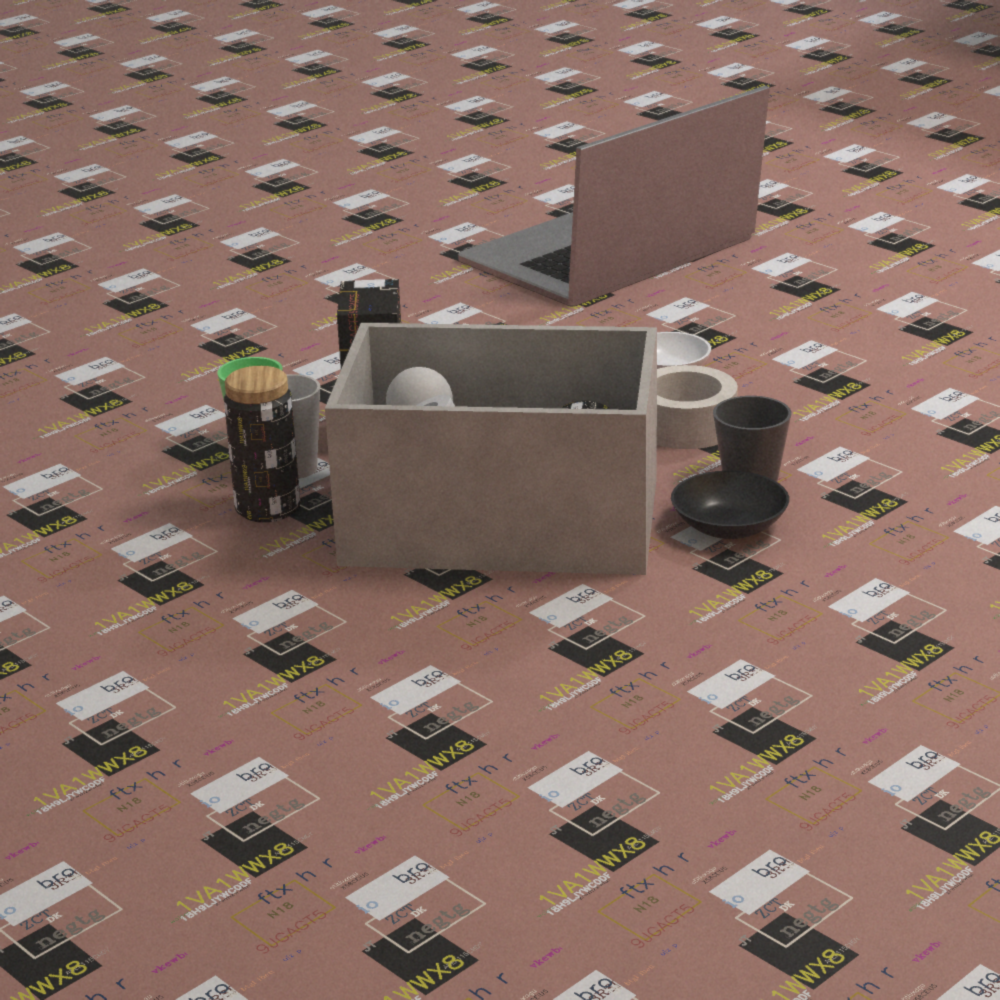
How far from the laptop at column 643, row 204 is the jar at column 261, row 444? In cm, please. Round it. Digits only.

73

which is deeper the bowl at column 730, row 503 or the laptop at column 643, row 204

laptop

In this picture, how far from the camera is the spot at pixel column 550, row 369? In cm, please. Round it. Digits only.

220

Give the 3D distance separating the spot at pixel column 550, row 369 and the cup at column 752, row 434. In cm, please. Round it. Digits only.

21

